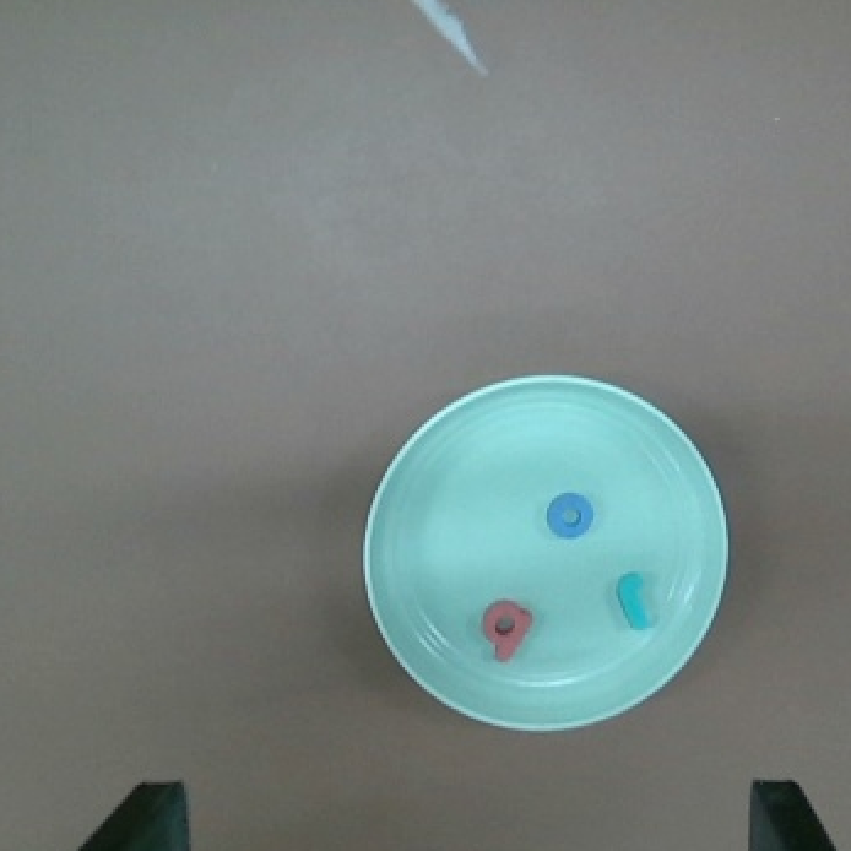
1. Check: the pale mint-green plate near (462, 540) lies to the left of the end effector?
yes
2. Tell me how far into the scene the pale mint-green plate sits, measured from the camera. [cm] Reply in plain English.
It's about 52.9 centimetres away.
